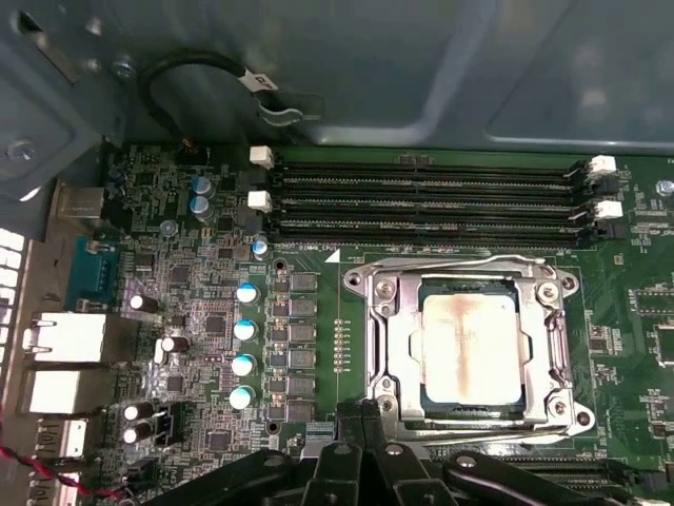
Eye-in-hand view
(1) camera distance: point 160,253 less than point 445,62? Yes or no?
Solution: no
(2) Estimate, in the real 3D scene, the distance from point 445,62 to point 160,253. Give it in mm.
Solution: 137 millimetres
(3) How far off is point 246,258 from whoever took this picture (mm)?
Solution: 180 millimetres
